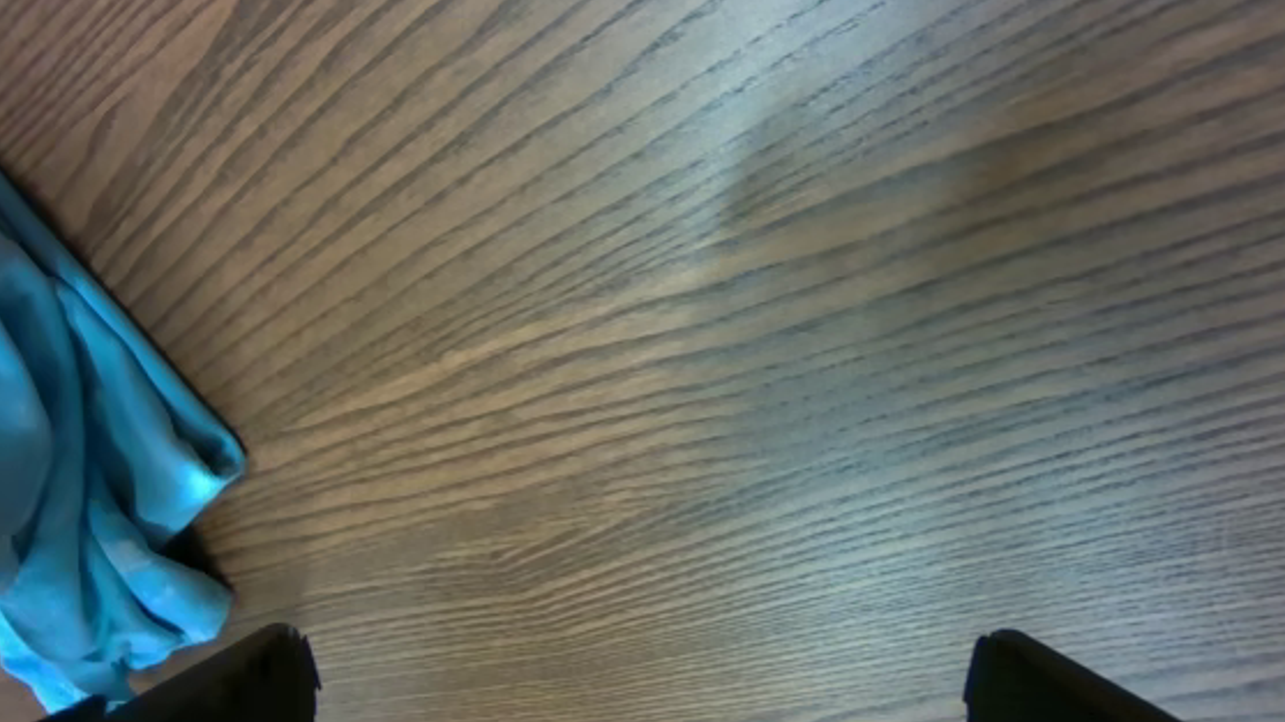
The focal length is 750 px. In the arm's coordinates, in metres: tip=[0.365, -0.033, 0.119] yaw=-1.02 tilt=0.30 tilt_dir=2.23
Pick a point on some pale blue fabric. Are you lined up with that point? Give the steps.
Pale blue fabric: at (70, 467)
Spot straight below the gripper: (779, 324)
Offset right in the picture ~ -0.261 m
Offset up in the picture ~ -0.079 m
Picture right, in the arm's axes = (cos(yaw), sin(yaw)) = (cos(-1.02), sin(-1.02)) = (0.523, -0.852)
Picture up, in the arm's axes = (-sin(yaw), cos(yaw)) = (0.852, 0.523)
Move = offset right * picture right + offset up * picture up = -0.261 * (0.523, -0.852) + (-0.079) * (0.852, 0.523) = (-0.204, 0.181) m
New position = tip + move = (0.365, -0.033) + (-0.204, 0.181) = (0.161, 0.148) m
Length of the move = sqrt((-0.204)**2 + 0.181**2) = 0.273 m
Lined up (within 0.02 m)? 0.273 >= 0.02, so no
